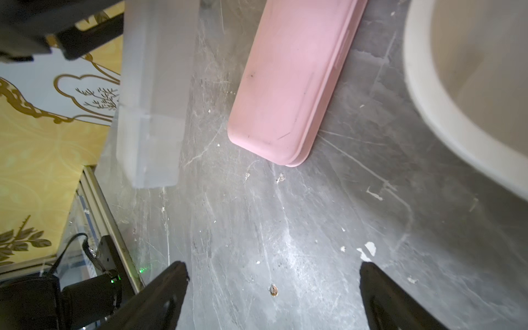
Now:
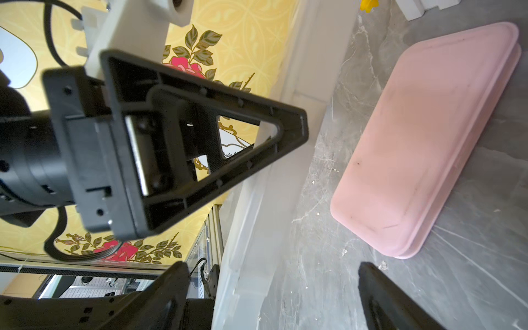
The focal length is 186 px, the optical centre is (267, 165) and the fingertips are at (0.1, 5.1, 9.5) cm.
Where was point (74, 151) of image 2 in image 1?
out of view
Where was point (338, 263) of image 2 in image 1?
[243, 188]
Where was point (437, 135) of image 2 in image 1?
[322, 31]
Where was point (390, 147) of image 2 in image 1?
[281, 52]
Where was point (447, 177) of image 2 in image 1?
[329, 77]
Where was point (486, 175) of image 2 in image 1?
[356, 76]
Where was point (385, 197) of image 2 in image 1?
[278, 107]
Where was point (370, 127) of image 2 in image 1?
[260, 34]
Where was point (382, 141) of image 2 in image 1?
[273, 46]
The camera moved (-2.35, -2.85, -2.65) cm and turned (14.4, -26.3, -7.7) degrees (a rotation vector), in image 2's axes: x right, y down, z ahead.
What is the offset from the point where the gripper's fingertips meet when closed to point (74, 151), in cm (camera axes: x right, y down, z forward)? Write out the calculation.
In image 1: out of view, so can't triangulate
Depth ≈ 7.7 cm
Right of the camera = (x − centre x) × depth / focal length = (74 − 267) × 7.7 / 186 = -8.0 cm
Down from the camera = (y − centre y) × depth / focal length = (151 − 165) × 7.7 / 186 = -0.6 cm
Offset = (right, down, depth) − fingertips = (-8.0, -0.6, 7.7) − (0.1, 5.1, 9.5) = (-8.1, -5.7, -1.8) cm
Is that point where the fingertips would close? no
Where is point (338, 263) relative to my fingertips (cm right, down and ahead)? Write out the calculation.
In image 1: (243, 188)
Lens distortion: small, but non-square pixels can throw off triangulation
Depth ≈ 21.8 cm
Right of the camera ≈ 8.3 cm
Down from the camera ≈ 10.7 cm
Offset = (right, down, depth) − fingertips = (8.3, 10.7, 21.8) − (0.1, 5.1, 9.5) = (8.2, 5.6, 12.3) cm
Is that point where the fingertips would close? no
